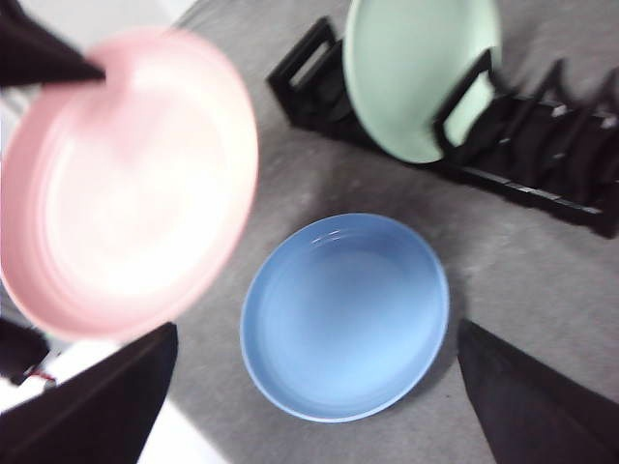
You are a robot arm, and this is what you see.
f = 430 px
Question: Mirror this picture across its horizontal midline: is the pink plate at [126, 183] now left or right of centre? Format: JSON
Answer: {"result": "left"}

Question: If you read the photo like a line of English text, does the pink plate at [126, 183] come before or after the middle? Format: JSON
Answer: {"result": "before"}

